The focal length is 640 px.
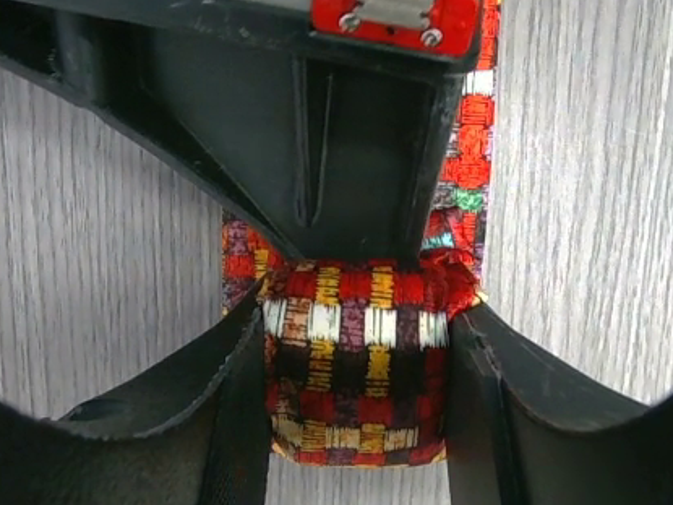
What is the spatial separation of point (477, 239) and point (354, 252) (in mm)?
43

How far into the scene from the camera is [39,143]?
0.502 feet

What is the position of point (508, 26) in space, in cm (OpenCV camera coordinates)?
(4.1, -5.4, 14.7)

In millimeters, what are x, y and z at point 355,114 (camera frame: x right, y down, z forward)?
(3, -23, 103)

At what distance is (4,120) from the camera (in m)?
0.152

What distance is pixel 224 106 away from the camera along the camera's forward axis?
108mm

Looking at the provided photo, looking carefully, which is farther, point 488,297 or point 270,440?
point 488,297

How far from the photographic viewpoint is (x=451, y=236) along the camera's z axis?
0.151 metres

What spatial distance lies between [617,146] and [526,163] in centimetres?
2.4

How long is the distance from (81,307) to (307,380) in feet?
0.228

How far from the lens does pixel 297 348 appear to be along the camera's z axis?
123mm

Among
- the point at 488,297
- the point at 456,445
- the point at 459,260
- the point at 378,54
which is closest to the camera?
the point at 378,54

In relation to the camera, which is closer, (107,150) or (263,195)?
(263,195)

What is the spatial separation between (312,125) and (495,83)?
0.063 m

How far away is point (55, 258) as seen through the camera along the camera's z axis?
0.159 m

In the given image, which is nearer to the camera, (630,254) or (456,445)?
(456,445)

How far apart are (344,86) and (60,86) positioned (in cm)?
4.5

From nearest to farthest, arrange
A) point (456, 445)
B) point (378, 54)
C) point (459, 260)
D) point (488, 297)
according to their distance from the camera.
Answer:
point (378, 54) < point (456, 445) < point (459, 260) < point (488, 297)

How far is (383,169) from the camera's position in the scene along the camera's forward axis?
4.34 inches

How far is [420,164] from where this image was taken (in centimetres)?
10.2

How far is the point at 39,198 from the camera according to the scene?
0.511 feet

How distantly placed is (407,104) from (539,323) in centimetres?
8.7

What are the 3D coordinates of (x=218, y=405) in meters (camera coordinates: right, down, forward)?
(-0.014, 0.018, 0.080)
